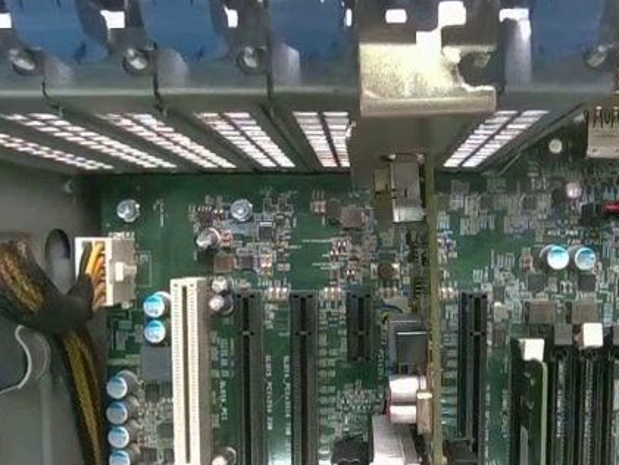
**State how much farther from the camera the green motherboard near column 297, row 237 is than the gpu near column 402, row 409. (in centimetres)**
Roughly 8.5 cm.

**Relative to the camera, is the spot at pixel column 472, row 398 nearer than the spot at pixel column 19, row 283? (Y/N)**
N.

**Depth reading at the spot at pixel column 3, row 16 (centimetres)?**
Roughly 10.6 cm.

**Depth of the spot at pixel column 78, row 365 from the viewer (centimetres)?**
Roughly 20.2 cm.

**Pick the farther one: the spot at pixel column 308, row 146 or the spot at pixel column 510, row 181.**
The spot at pixel column 510, row 181.

